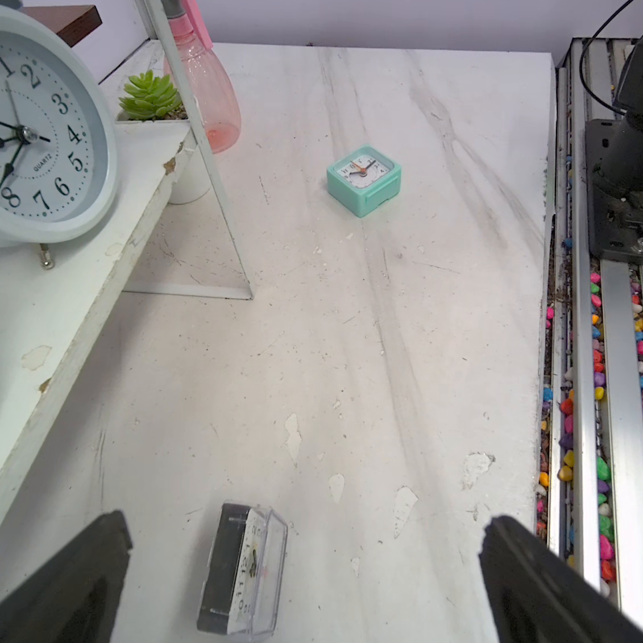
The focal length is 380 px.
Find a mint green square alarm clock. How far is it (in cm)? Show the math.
Pixel: (362, 177)
Endpoints: (336, 198), (392, 160)
Apparent span = sqrt((392 - 336)^2 + (198 - 160)^2) = 68 px
Actual span ≈ 7.2 cm
Distance = focal length * actual span / apparent span = 380 * 7.2 / 68 = 40.2 cm
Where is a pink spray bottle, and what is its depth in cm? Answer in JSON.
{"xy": [211, 84], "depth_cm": 47.1}
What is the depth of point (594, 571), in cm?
23.1
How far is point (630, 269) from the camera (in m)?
0.34
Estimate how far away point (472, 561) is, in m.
0.24
